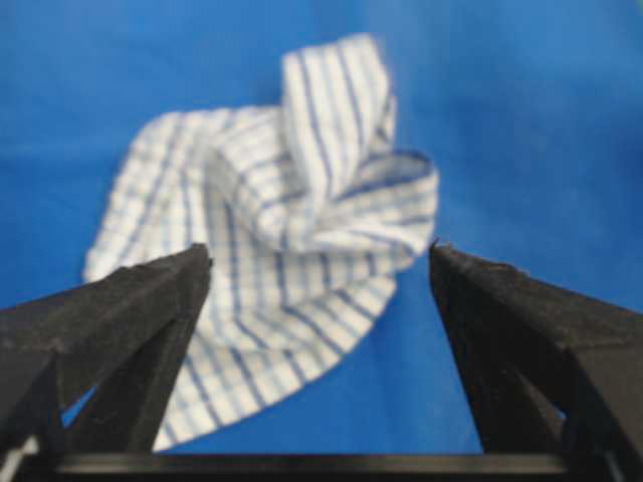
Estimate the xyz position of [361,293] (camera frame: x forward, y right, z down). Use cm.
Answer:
(40.4, 3.2, 3.6)

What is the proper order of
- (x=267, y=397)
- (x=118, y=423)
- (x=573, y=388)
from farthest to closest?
(x=267, y=397) > (x=118, y=423) > (x=573, y=388)

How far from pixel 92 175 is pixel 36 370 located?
0.385m

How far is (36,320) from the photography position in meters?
0.104

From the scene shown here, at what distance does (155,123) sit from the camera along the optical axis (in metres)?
0.462

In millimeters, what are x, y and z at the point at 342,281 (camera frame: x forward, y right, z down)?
(395, 20, 28)

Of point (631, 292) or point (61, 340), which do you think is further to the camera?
point (631, 292)

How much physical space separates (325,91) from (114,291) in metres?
0.317

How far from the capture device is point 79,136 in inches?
18.27

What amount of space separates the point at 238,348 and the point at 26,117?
0.241m

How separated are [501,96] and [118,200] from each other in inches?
11.45

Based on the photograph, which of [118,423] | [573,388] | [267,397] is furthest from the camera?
[267,397]

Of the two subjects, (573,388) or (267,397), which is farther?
(267,397)

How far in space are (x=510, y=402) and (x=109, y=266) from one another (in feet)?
1.120

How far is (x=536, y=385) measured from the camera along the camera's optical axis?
0.101 m

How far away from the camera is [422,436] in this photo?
0.388 meters

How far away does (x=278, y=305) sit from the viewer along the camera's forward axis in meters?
0.395

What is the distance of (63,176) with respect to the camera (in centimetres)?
45.1

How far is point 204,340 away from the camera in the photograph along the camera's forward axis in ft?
1.294

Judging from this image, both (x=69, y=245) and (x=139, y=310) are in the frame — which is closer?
(x=139, y=310)

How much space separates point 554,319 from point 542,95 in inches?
16.49

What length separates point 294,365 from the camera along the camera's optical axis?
0.393 meters

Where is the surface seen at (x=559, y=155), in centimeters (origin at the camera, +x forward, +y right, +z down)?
(46.2, 18.0, -5.9)
